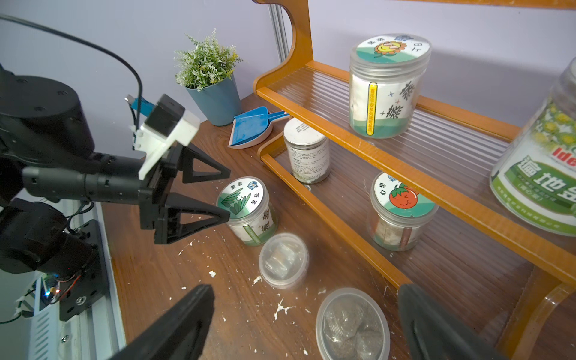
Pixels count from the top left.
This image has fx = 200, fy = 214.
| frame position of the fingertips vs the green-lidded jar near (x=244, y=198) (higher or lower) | lower |
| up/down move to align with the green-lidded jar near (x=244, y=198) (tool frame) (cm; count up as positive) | -9 |
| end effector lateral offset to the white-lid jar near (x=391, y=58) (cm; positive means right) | 10 |
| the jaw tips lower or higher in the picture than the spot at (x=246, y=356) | higher |
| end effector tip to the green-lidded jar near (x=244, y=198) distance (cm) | 25 |
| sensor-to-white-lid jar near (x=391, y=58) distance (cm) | 21 |
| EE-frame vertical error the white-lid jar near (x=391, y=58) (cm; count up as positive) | 10 |
